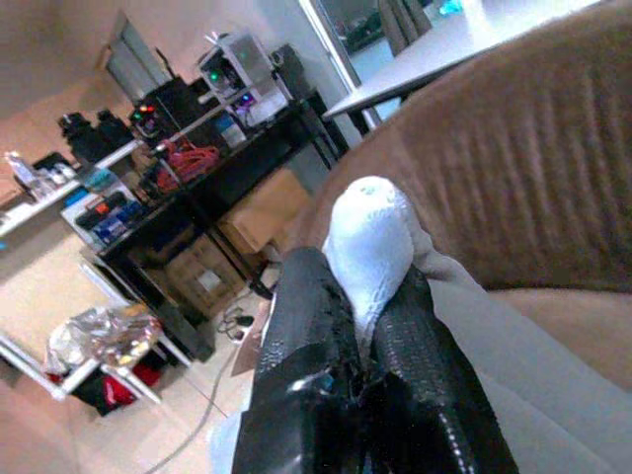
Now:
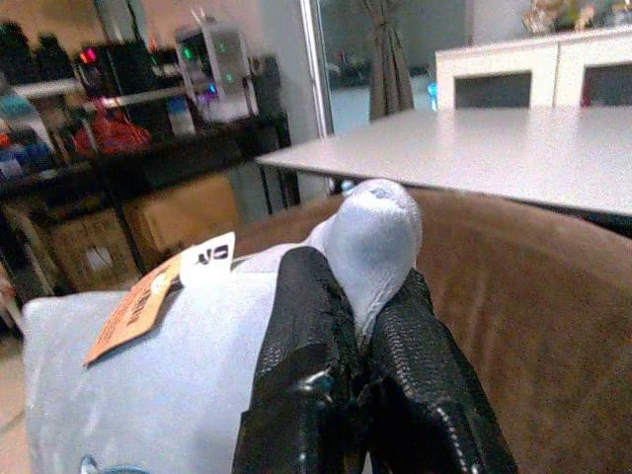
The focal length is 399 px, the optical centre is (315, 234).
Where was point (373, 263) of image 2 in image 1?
moved
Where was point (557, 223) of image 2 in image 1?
out of view
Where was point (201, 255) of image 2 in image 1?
out of view
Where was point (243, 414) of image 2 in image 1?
on the gripper
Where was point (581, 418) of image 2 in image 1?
out of view
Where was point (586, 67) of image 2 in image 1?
out of view
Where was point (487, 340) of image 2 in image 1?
[605, 121]
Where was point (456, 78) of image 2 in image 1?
out of view
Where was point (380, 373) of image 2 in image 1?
on the gripper
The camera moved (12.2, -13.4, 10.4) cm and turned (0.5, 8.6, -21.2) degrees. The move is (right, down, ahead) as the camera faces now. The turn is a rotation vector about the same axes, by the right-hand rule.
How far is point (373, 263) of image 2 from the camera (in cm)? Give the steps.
Match in image 1: it moved, so can't triangulate
Estimated depth ≈ 7.0 cm
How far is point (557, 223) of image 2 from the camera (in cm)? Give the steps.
Match in image 1: out of view, so can't triangulate
Estimated depth ≈ 47.7 cm
